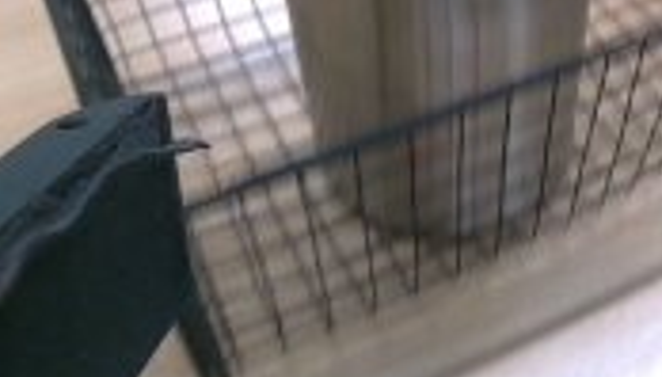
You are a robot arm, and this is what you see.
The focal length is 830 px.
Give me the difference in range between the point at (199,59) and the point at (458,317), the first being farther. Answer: 84 millimeters
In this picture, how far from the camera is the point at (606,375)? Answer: 226 millimeters
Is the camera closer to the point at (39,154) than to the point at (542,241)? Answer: yep
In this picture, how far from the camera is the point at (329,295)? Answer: 256 millimeters
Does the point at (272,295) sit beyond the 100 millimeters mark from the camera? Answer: yep
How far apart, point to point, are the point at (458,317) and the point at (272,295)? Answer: 56 millimeters
